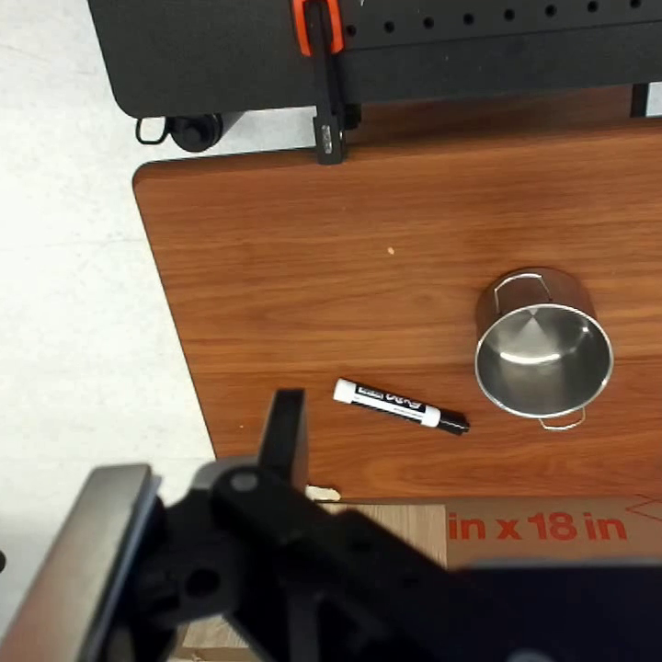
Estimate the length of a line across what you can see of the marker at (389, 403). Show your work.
True size ≈ 12.1 cm
Endpoints: (335, 388), (468, 426)
Apparent size = √((468 − 335)² + (426 − 388)²) = 138 px
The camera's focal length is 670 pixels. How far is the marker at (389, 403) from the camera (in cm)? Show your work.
Distance from the camera = focal length × true size ÷ apparent size = 670 × 12.1 ÷ 138 = 58.7 cm
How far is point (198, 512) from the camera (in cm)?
11.2
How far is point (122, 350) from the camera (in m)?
1.613
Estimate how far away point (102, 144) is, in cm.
131.9
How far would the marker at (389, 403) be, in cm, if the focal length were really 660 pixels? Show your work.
Distance from the camera = focal length × true size ÷ apparent size = 660 × 12.1 ÷ 138 = 57.9 cm
